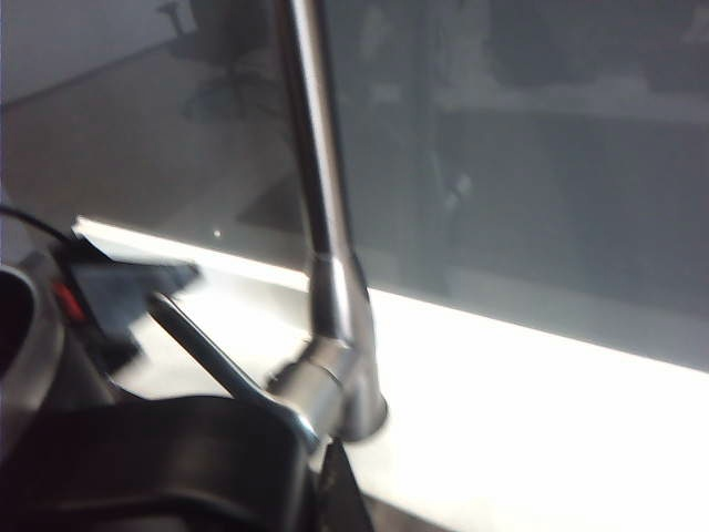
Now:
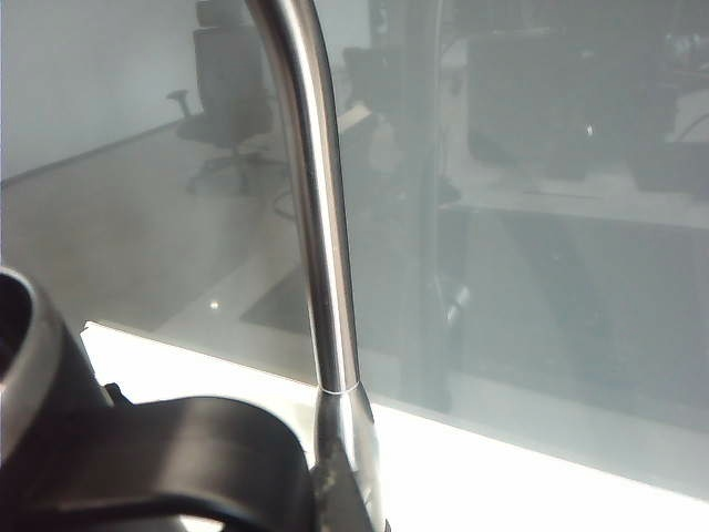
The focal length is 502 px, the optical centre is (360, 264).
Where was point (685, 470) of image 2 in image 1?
[687, 341]
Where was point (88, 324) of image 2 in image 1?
[78, 218]
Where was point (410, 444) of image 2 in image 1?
[406, 326]
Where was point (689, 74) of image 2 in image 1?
out of view
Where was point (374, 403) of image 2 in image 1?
[371, 288]
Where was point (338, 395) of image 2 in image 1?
[330, 261]
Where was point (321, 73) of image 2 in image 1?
out of view
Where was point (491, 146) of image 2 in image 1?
out of view
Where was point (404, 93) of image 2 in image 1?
out of view
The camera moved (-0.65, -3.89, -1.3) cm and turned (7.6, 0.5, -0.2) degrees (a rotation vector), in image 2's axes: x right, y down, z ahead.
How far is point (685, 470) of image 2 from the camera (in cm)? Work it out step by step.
Match in image 1: (687, 341)
Lens distortion: small
With the camera's turn undone = (687, 341) rotated by (-7.6, -0.5, 0.2) degrees = (690, 412)
Shift in y = 412 − 470 = -58 px
Pixels from centre = 412 − 264 = 148 px
Depth = (focal length × move down − pixels from centre × move ahead) ÷ shift = (502 × (-3.89) − 148 × (-1.3)) ÷ (-58) = (-1952.78 − (-192.4)) ÷ (-58) = -1760.38 ÷ (-58) = 30.4 cm
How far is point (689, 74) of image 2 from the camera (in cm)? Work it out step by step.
Match in image 1: out of view, so can't triangulate
Depth by eye ≈ 21.3 cm
